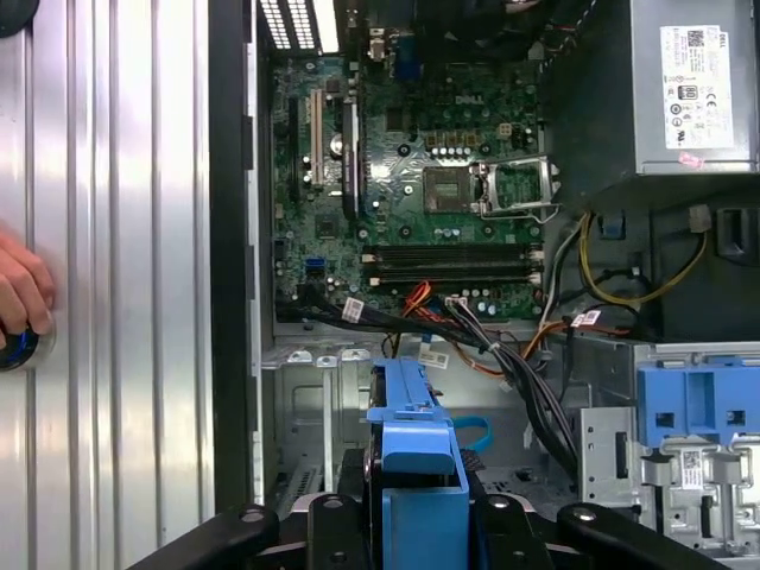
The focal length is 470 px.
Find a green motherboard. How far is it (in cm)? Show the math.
Position in the image: (455, 118)
Opposite edges: (404, 296), (409, 81)
Size in the image = √((409 - 404)² + (296 - 81)²) = 215 px
True size ≈ 19.8 cm
Distance from the camera = focal length × true size / size in the image = 470 × 19.8 / 215 = 43.3 cm
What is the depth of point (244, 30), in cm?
27.5
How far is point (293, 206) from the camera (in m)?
0.428
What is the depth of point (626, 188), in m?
0.327
